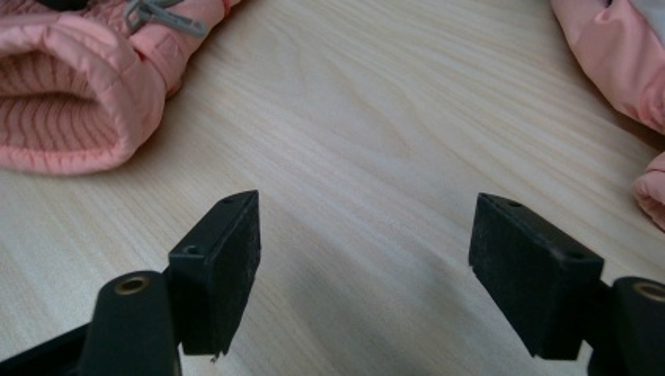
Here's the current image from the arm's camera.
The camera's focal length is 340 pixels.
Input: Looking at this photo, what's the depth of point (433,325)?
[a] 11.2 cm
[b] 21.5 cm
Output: a
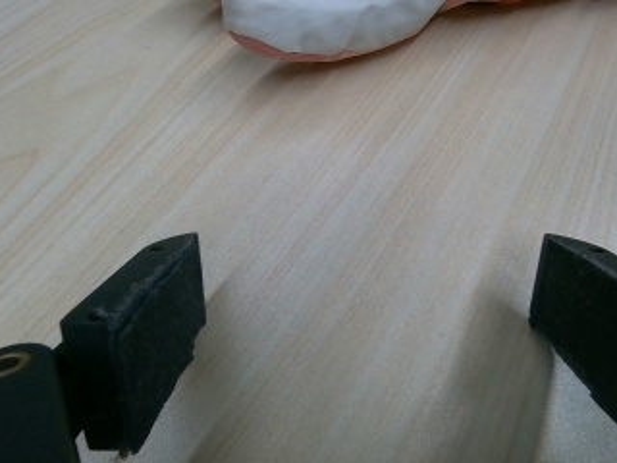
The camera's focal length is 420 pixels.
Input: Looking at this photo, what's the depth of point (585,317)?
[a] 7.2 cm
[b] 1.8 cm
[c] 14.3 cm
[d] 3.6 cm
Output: a
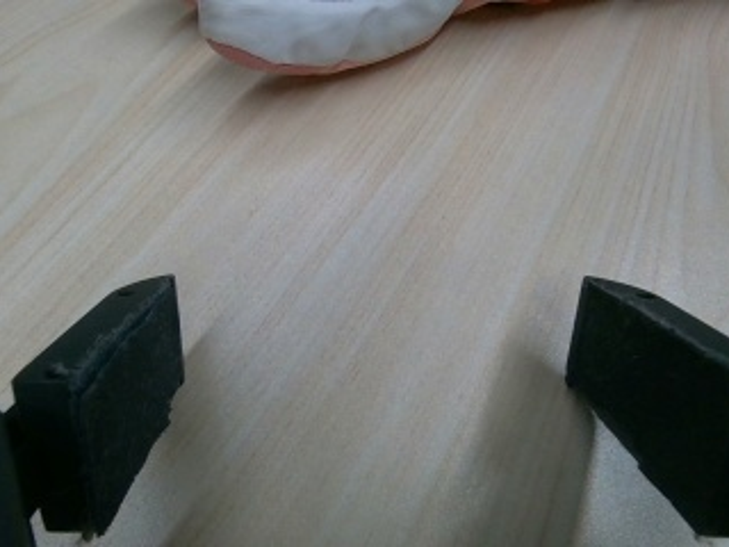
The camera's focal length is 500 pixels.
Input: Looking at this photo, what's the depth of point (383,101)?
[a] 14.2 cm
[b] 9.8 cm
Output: a
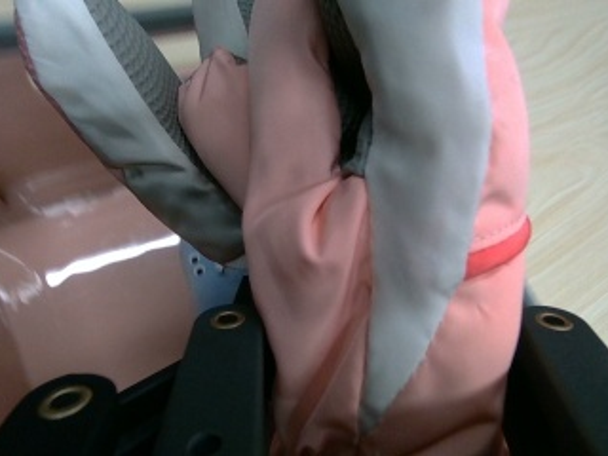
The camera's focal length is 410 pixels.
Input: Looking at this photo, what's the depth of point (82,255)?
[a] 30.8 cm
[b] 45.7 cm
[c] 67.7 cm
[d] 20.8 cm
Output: d
